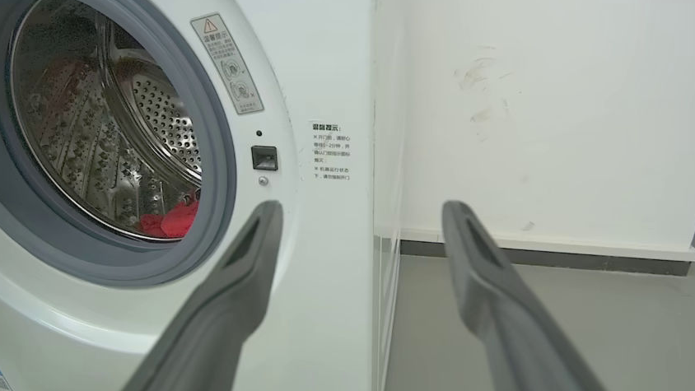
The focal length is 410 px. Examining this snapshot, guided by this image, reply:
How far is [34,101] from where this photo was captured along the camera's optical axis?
637 mm

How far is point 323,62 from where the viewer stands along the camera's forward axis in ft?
0.970

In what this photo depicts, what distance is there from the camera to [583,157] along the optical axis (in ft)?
2.885

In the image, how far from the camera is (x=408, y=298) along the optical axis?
3.016 ft

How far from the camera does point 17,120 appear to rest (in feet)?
1.659

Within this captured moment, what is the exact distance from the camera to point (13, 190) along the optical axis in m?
0.481

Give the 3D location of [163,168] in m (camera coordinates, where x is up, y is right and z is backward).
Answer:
(0.055, -0.366, -0.813)

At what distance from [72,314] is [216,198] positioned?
0.292 meters

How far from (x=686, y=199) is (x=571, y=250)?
0.873 ft

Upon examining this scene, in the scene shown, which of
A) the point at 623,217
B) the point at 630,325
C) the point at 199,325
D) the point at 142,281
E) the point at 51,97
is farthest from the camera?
the point at 623,217

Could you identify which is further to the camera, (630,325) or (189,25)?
(630,325)

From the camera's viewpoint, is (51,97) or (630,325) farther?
(630,325)

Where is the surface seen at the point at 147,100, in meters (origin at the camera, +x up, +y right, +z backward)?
(0.191, -0.399, -0.813)

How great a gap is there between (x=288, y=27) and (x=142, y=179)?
0.601m

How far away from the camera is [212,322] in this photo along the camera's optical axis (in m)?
0.074

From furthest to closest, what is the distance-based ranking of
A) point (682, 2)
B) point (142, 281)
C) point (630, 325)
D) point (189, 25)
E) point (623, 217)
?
1. point (623, 217)
2. point (630, 325)
3. point (682, 2)
4. point (142, 281)
5. point (189, 25)

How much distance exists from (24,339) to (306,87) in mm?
523

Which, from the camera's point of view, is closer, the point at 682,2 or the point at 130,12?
the point at 130,12

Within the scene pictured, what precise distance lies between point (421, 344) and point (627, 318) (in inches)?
17.58

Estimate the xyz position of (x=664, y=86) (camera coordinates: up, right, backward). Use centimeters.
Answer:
(22.2, 64.2, -78.9)

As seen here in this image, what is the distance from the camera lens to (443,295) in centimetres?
91.9

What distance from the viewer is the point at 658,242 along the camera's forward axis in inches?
36.25

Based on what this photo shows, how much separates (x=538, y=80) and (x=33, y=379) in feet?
3.336
